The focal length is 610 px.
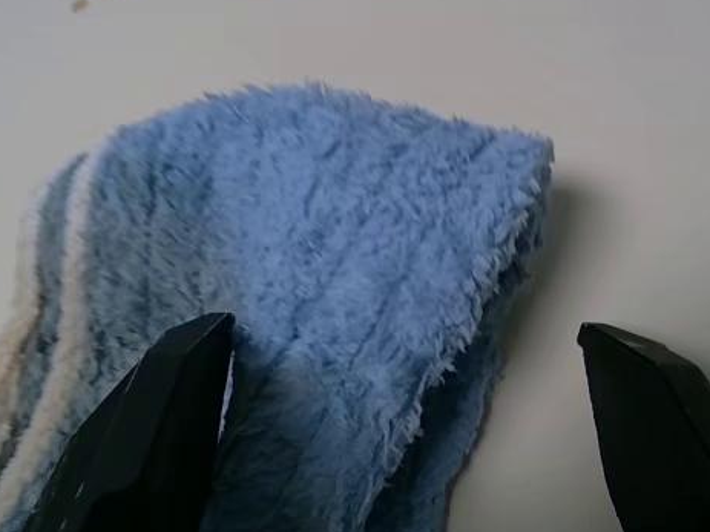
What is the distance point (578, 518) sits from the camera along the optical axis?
12.0 cm

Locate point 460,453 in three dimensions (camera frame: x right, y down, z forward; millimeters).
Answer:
(23, 40, 127)

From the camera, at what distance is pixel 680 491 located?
8.3cm

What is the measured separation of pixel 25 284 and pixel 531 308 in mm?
122

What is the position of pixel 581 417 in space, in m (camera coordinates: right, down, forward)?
(0.049, 0.033, 0.127)

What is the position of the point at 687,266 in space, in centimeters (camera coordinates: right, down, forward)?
(7.3, 0.0, 13.1)

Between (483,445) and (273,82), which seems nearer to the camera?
(483,445)

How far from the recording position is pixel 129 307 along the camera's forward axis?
133 millimetres

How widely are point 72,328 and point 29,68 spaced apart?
145 mm

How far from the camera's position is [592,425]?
0.411 ft

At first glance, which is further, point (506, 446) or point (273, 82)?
point (273, 82)

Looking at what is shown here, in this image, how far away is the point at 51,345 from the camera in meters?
0.140

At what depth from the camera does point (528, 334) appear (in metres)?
0.137

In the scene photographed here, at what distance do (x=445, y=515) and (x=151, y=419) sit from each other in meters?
0.074

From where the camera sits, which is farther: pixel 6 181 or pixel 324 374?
pixel 6 181

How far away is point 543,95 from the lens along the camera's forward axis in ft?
0.514

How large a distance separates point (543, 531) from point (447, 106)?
108mm

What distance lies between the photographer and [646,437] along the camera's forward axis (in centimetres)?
9.4

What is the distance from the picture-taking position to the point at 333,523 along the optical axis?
103 millimetres

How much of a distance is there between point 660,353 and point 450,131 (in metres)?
0.054

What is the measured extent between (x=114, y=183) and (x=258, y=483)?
72 millimetres
